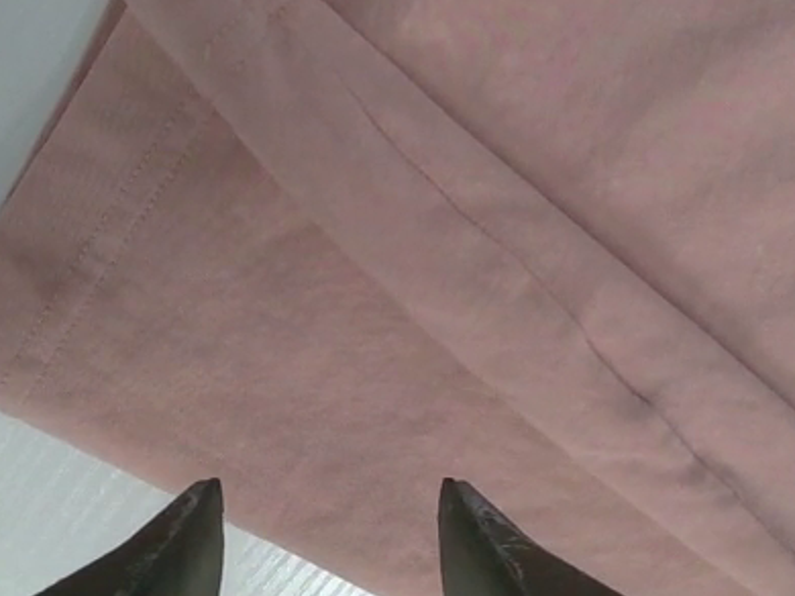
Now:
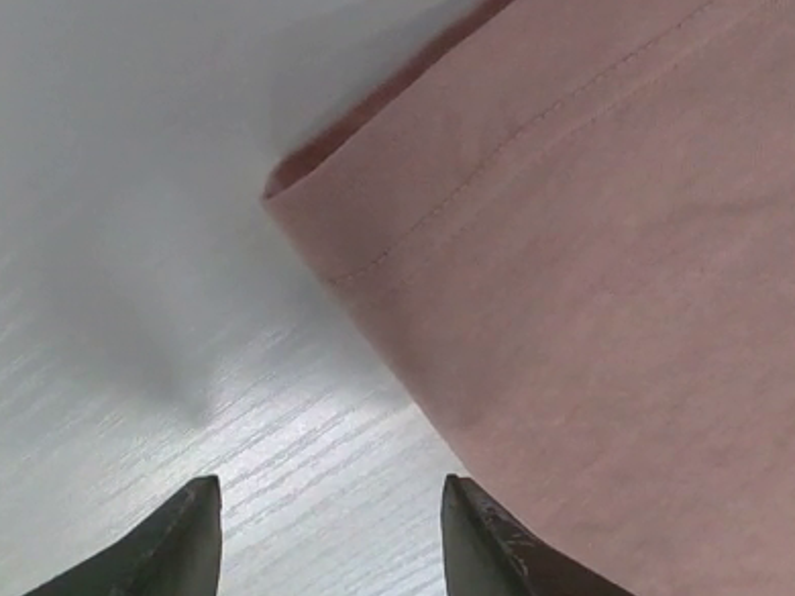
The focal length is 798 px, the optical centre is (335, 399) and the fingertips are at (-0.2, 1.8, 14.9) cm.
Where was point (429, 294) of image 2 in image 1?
[69, 384]
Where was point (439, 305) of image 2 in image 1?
[82, 389]
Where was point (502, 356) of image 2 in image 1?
[161, 410]
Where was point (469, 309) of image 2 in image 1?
[111, 384]
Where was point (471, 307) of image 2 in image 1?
[112, 382]
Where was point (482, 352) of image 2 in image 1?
[140, 412]
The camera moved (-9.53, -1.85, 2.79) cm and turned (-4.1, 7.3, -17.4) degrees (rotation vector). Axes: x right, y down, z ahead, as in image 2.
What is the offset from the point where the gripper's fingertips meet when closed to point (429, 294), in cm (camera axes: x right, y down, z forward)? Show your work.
Same point in image 1: (69, 384)
Lens distortion: small
With the camera's turn undone = (69, 384) rotated by (4.1, -7.3, 17.4) degrees = (-24, 225)
Disparity in x = -24 - 429 = -453 px
Pixels from centre = -24 - 335 = -359 px
Depth = (focal length * move right - pixels from centre * move ahead) / disparity = (798 * (-9.53) - (-359) * 2.79) / (-453) = (-7604.94 - (-1001.61)) / (-453) = -6603.33 / (-453) = 14.6 cm
Right of the camera = (x - centre x) * depth / focal length = (429 - 335) * 14.6 / 798 = 1.7 cm
Down from the camera = (y - centre y) * depth / focal length = (294 - 399) * 14.6 / 798 = -1.9 cm
Offset = (right, down, depth) - fingertips = (1.7, -1.9, 14.6) - (-0.2, 1.8, 14.9) = (1.9, -3.7, -0.3) cm
Between the fingers? no
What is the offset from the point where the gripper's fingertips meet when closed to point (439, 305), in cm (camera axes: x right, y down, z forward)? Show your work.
Same point in image 1: (82, 389)
Lens distortion: small
With the camera's turn undone = (82, 389) rotated by (4.1, -7.3, 17.4) degrees = (-11, 235)
Disparity in x = -11 - 439 = -450 px
Pixels from centre = -11 - 335 = -346 px
Depth = (focal length * move right - pixels from centre * move ahead) / disparity = (798 * (-9.53) - (-346) * 2.79) / (-450) = (-7604.94 - (-965.34)) / (-450) = -6639.6 / (-450) = 14.8 cm
Right of the camera = (x - centre x) * depth / focal length = (439 - 335) * 14.8 / 798 = 1.9 cm
Down from the camera = (y - centre y) * depth / focal length = (305 - 399) * 14.8 / 798 = -1.7 cm
Offset = (right, down, depth) - fingertips = (1.9, -1.7, 14.8) - (-0.2, 1.8, 14.9) = (2.1, -3.5, -0.1) cm
Between the fingers? no
